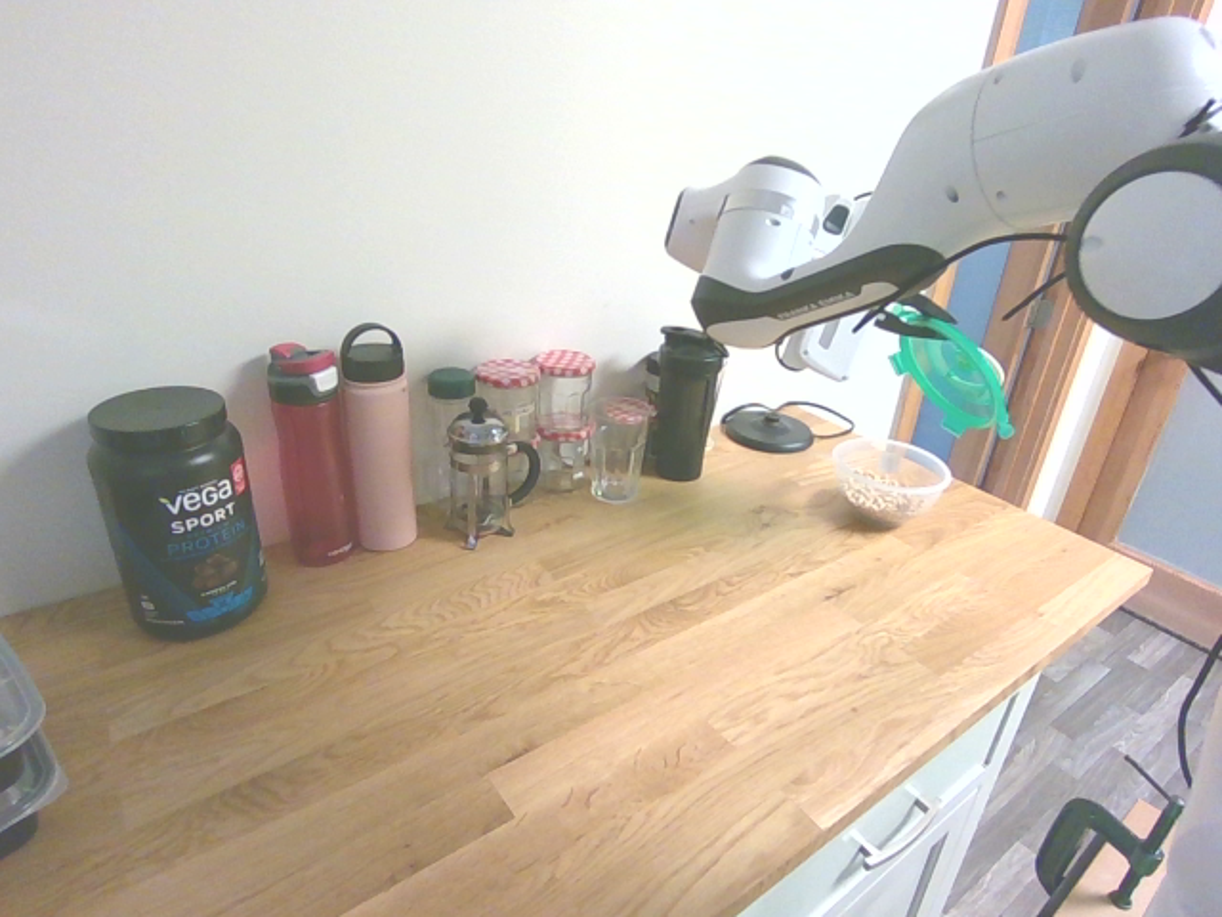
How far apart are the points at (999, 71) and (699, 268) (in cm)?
36.4
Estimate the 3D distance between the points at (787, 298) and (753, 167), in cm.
15.6
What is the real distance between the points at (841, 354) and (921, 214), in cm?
33.2
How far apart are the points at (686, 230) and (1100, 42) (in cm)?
39.7
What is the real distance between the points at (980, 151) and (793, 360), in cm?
39.3
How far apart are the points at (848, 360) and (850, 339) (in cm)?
2.3
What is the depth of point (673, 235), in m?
0.771
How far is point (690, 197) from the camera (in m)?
0.757
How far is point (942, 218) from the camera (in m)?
0.510
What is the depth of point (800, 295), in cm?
60.9
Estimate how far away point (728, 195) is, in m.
0.710
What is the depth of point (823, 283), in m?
0.585
